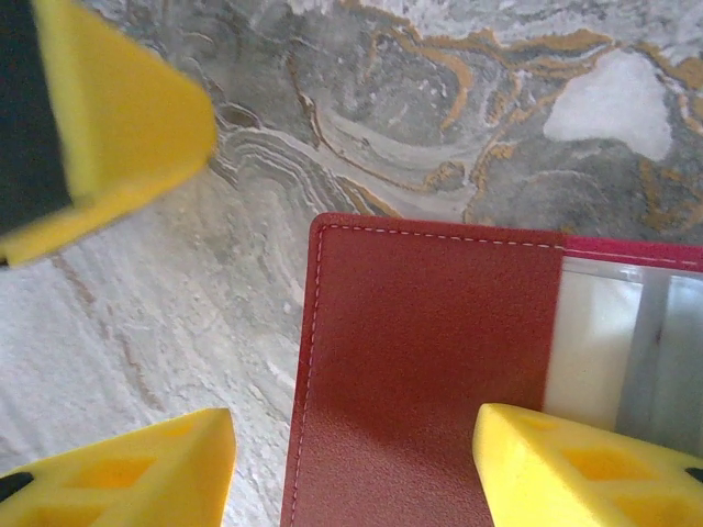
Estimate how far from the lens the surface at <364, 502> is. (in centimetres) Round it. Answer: I'd say 11 cm.
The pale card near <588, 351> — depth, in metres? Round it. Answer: Its depth is about 0.08 m.
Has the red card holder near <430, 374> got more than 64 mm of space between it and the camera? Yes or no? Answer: Yes.
